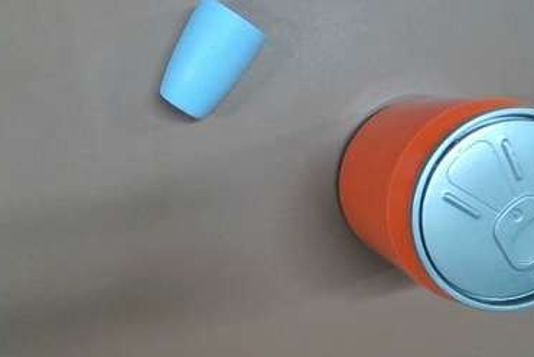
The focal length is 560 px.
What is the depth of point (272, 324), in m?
0.665
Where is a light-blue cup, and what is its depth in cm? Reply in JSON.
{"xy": [217, 48], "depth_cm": 54.7}
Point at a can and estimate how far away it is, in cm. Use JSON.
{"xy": [479, 194], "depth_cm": 43.9}
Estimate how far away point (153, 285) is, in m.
0.645
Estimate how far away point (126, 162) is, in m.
0.617
